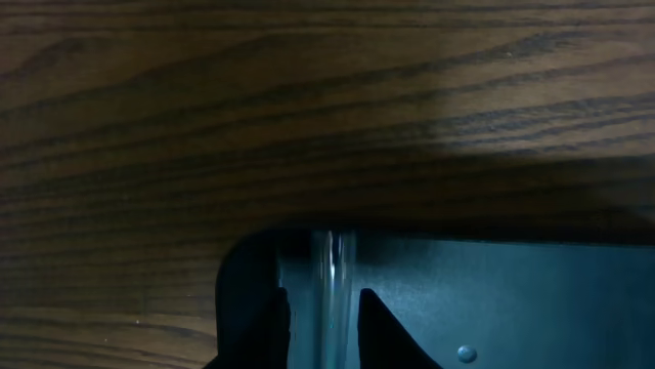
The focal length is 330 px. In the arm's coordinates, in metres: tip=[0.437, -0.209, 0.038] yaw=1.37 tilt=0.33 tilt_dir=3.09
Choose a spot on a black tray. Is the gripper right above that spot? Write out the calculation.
Black tray: pixel (532, 298)
Where the gripper would land: (328, 258)
Offset right in the picture ≈ 0.083 m
Offset up in the picture ≈ -0.013 m
Picture right, in the arm's axes = (cos(yaw), sin(yaw)) = (cos(1.37), sin(1.37)) = (0.199, 0.980)
Picture up, in the arm's axes = (-sin(yaw), cos(yaw)) = (-0.980, 0.199)
Move = offset right · picture right + offset up · picture up = 0.083 · (0.199, 0.980) + (-0.013) · (-0.980, 0.199) = (0.029, 0.079) m
Target = tip + move = (0.437, -0.209) + (0.029, 0.079) = (0.466, -0.130) m
Length of the move = √(0.029² + 0.079²) = 0.084 m
Lined up (within 0.02 m)? 0.084 ≥ 0.02, so no
